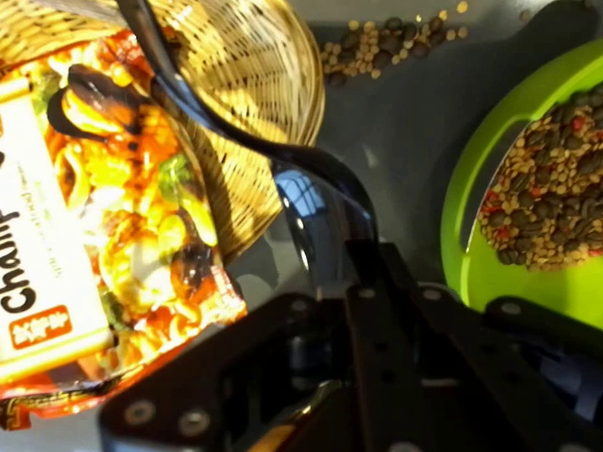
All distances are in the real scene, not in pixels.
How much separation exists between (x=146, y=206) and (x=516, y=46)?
218 mm

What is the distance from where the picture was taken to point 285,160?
159 mm

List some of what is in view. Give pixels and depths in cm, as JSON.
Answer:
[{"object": "woven basket", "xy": [287, 76], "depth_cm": 21.3}, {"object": "noodle packet", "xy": [149, 239], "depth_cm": 21.7}, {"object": "black ladle", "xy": [299, 156], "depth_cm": 15.9}, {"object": "counter", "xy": [385, 127], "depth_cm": 28.4}]

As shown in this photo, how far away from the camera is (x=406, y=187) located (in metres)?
0.298

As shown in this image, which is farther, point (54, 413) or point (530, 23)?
point (530, 23)

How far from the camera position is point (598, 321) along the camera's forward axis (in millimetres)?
320

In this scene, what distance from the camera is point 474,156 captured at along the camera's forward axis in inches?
8.85

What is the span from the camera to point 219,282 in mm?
217

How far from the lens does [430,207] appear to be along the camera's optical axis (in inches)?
11.98

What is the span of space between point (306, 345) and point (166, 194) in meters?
0.128

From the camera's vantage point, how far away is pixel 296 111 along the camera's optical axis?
21.6 centimetres

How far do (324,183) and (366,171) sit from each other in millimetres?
139

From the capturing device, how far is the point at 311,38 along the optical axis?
20.4cm

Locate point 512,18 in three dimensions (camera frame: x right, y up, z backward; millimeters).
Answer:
(115, 114, -267)

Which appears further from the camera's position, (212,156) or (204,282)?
(212,156)

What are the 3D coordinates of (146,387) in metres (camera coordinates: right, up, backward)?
(-0.030, -0.031, -0.091)

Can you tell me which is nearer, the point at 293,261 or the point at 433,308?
the point at 433,308

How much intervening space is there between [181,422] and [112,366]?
0.149 metres
